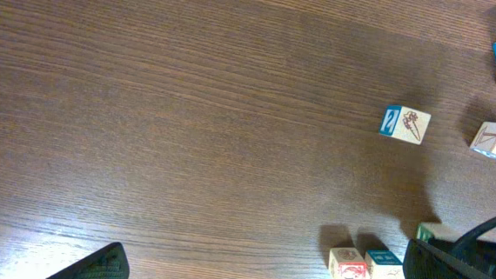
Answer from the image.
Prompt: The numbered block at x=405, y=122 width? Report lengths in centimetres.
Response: 3.9

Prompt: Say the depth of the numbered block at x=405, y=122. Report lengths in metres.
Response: 0.263

